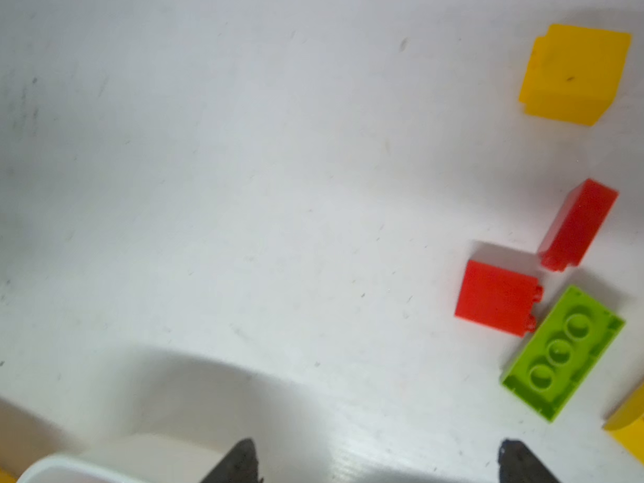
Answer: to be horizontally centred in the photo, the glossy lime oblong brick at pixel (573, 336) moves left.
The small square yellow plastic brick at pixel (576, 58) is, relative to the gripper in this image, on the right.
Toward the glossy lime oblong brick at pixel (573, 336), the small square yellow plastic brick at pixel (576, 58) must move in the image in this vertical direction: down.
